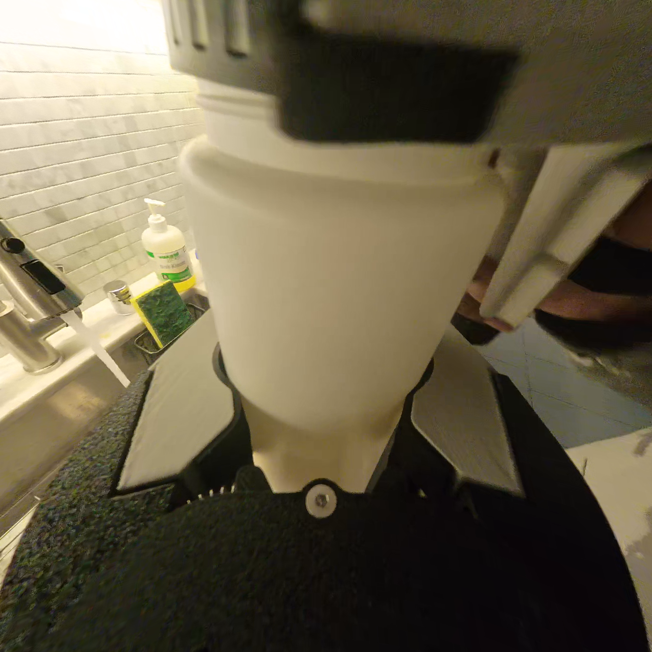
Which is nearest the camera out of the steel tap at pixel [33, 300] and the pump soap bottle at pixel [165, 250]?
Answer: the steel tap
Camera-to-spot at [190, 333] range? (in cm) Don't use digits.
Answer: ten centimetres
Need depth of the white plastic bottle at pixel [338, 282] from the camera. (in cm) Don't use digits.
Answer: five centimetres
depth from camera for the spot at [521, 407]
(in cm) Don't use digits.
Answer: eight centimetres
